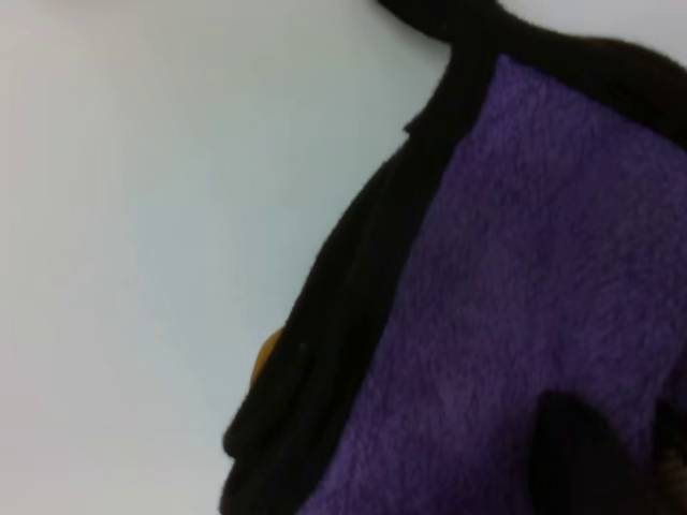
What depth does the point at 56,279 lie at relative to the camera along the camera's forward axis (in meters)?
0.140

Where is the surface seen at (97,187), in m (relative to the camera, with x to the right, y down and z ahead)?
(-0.051, -0.016, 0.141)

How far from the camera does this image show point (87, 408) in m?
0.139

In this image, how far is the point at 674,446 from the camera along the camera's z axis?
106 millimetres

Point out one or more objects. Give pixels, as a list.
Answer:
- rag [515,279]
- amber tea stain [266,354]

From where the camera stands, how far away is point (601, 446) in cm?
10.3

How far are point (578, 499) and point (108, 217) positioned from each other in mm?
105

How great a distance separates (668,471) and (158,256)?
0.340ft

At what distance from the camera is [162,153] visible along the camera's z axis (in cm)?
14.0

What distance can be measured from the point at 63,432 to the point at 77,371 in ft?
0.043

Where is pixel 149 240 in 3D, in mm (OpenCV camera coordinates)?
(-40, -5, 139)

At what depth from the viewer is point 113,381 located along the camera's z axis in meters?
0.139

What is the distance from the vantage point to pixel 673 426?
0.361ft

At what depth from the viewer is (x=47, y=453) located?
0.139m
